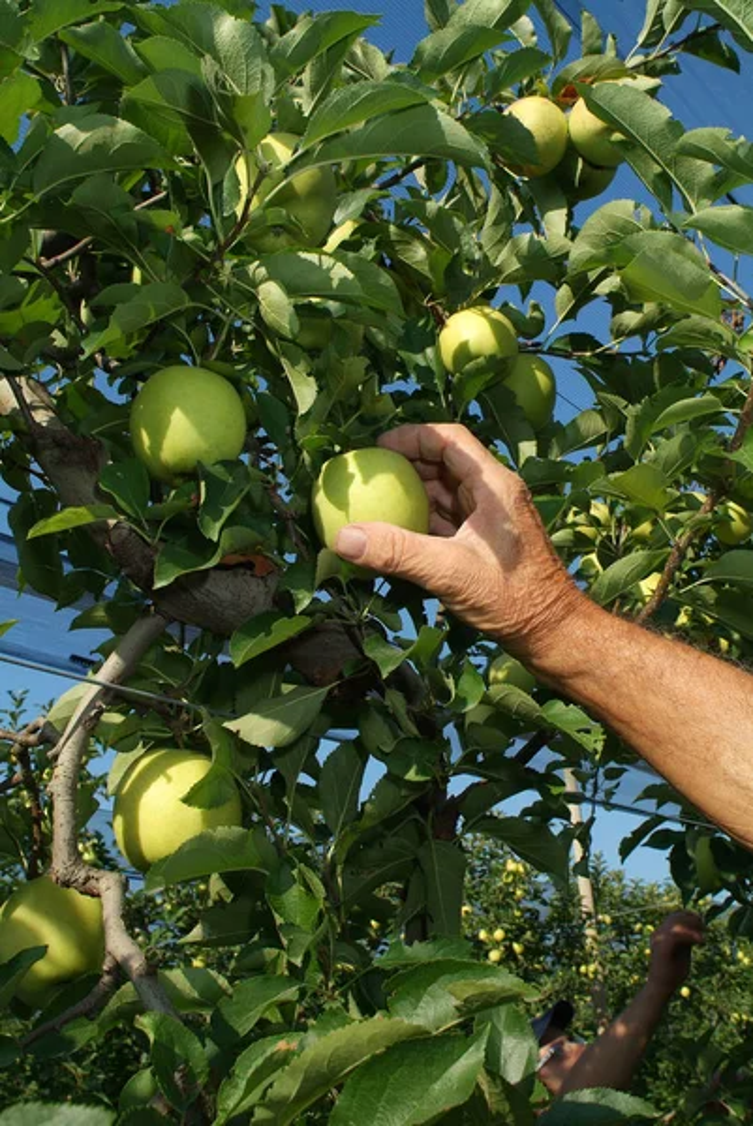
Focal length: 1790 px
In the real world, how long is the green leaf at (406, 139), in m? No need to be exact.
Around 0.10 m

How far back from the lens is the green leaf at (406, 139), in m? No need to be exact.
Around 1.05 m

